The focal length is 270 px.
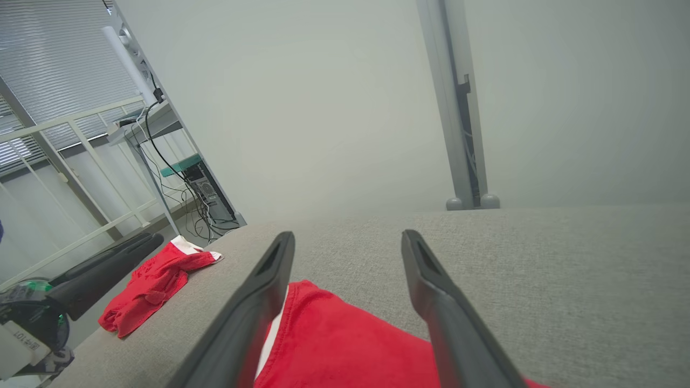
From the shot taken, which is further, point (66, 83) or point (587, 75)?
point (66, 83)

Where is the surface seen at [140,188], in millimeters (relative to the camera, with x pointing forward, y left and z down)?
(2738, 2122, -280)

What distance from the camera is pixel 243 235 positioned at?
1.888 feet

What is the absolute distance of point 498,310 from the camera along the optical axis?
0.203 meters

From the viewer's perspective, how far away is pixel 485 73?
491 millimetres

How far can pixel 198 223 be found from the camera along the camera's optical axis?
2373mm

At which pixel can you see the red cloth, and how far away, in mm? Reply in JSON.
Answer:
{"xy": [335, 351], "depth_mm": 171}

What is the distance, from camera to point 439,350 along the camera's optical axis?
0.229ft

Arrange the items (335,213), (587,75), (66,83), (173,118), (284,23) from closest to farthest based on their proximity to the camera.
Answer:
1. (587,75)
2. (284,23)
3. (335,213)
4. (173,118)
5. (66,83)

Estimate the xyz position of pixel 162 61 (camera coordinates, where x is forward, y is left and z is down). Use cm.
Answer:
(92.8, 65.0, -55.2)

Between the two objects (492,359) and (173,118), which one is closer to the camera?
(492,359)

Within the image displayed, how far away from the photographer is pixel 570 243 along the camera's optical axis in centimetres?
24.3

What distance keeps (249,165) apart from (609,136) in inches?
39.25

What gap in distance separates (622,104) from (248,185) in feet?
3.549

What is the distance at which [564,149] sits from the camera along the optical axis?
19.25 inches

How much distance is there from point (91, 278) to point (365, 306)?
23.7cm

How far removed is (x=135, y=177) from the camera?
270.5 cm

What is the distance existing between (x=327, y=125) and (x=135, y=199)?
2905 millimetres
